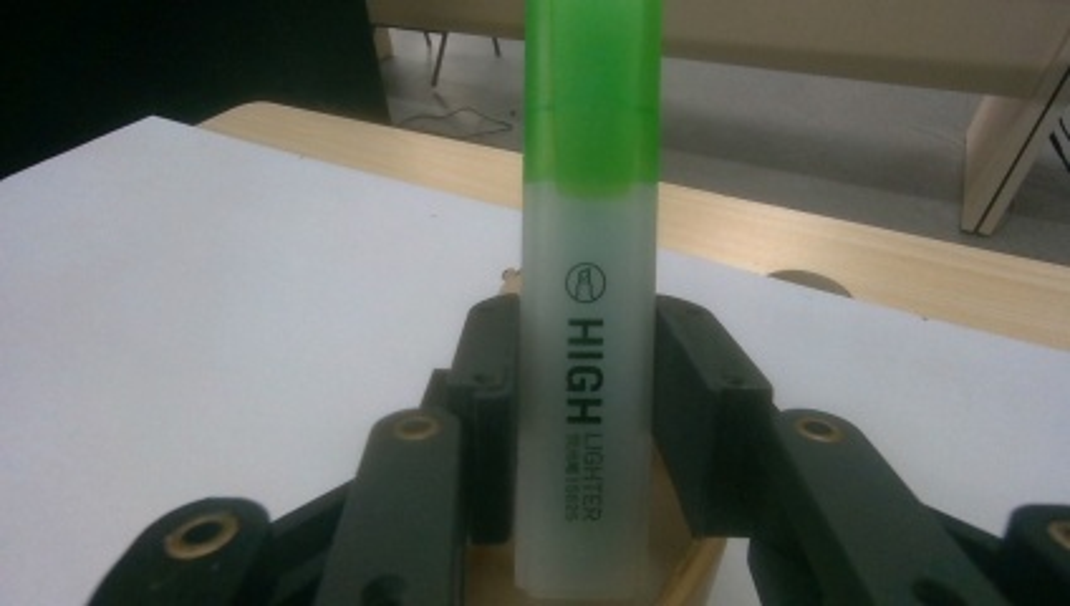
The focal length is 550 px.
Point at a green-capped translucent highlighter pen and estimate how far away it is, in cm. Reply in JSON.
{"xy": [591, 54], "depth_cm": 8.6}
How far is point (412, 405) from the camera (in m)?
0.23
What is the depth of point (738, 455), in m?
0.07
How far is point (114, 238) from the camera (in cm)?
34.1
